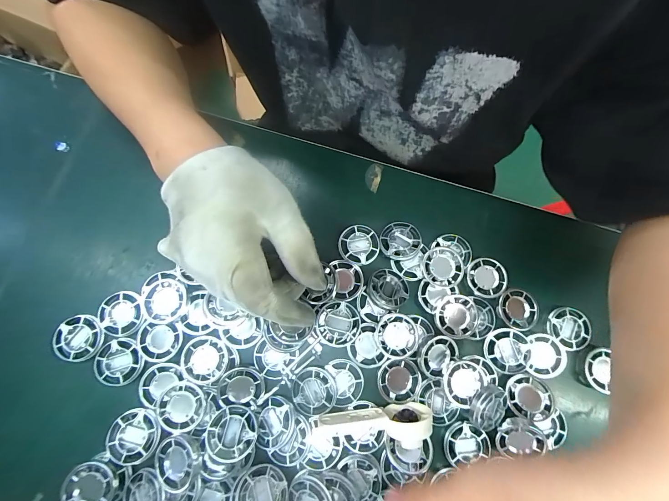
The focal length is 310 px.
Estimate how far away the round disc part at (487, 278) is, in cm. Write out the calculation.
Edges: (466, 278), (508, 278)
Physical span ≈ 4.0 cm
Span in pixels = 508 − 466 = 42 px
Depth = focal length × physical span ÷ span in pixels = 310 × 4.0 ÷ 42 = 29.5 cm
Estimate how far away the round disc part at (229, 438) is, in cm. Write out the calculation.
Edges: (229, 405), (229, 463)
Physical span ≈ 4.6 cm
Span in pixels = 463 − 405 = 58 px
Depth = focal length × physical span ÷ span in pixels = 310 × 4.6 ÷ 58 = 24.6 cm
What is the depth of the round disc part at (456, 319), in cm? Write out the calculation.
Edges: (455, 294), (456, 339)
Physical span ≈ 4.0 cm
Span in pixels = √((456 − 455)² + (339 − 294)²) = 45 px
Depth = focal length × physical span ÷ span in pixels = 310 × 4.0 ÷ 45 = 27.6 cm
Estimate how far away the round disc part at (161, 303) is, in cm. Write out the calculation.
Edges: (166, 278), (166, 323)
Physical span ≈ 3.9 cm
Span in pixels = 323 − 278 = 45 px
Depth = focal length × physical span ÷ span in pixels = 310 × 3.9 ÷ 45 = 26.9 cm
